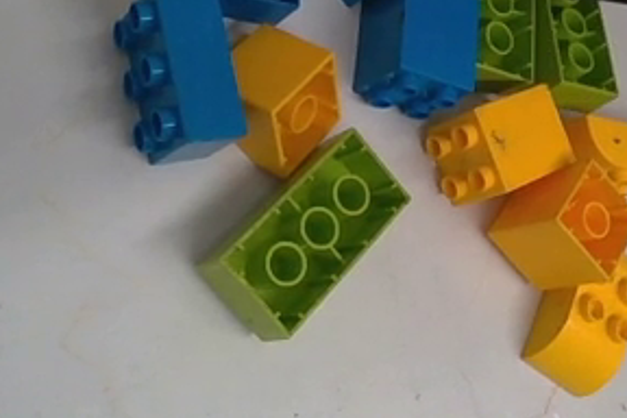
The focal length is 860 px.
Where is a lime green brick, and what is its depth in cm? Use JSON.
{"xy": [573, 62], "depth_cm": 34.2}
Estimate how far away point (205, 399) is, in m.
0.25
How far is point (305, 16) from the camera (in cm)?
30.6
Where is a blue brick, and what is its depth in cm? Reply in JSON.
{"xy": [173, 35], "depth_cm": 24.2}
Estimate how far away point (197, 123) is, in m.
0.24
